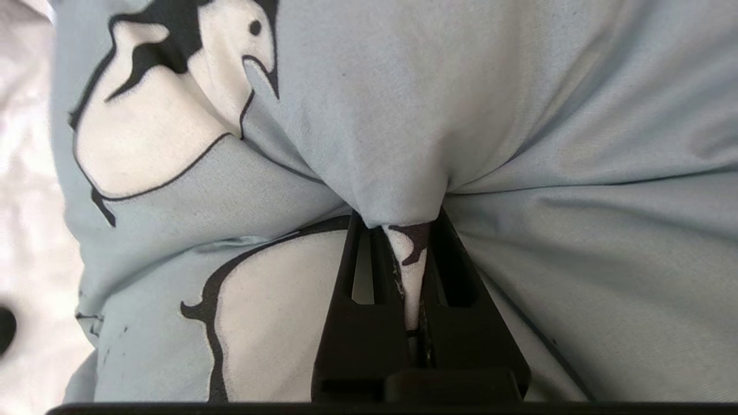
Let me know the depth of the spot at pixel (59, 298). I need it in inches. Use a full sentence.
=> The spot at pixel (59, 298) lies at roughly 13.6 in from the camera.
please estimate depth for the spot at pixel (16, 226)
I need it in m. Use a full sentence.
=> In this image, the depth of the spot at pixel (16, 226) is roughly 0.381 m.
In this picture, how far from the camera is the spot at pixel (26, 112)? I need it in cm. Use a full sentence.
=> Seen from the camera, the spot at pixel (26, 112) lies at a depth of 44.6 cm.
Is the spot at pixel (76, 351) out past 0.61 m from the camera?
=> No.
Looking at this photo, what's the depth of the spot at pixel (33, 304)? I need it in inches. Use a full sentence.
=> The z-distance from the camera to the spot at pixel (33, 304) is 13.6 in.
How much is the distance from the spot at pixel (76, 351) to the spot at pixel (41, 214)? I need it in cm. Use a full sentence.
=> The estimated distance from the spot at pixel (41, 214) to the spot at pixel (76, 351) is 16.1 cm.
